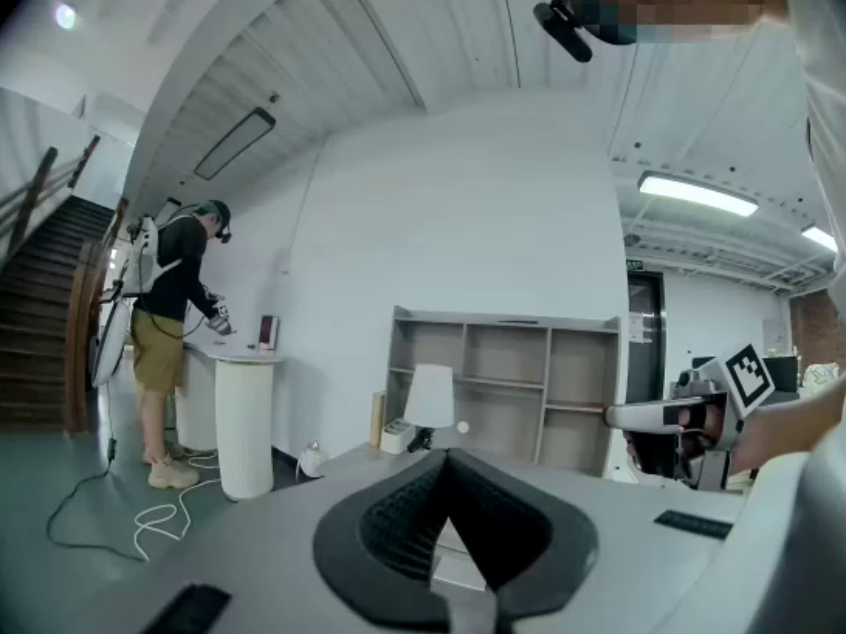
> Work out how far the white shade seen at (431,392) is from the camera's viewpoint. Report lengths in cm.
The white shade seen at (431,392) sits about 68.4 cm away.
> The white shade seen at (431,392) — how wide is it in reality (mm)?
I'd say 132 mm.
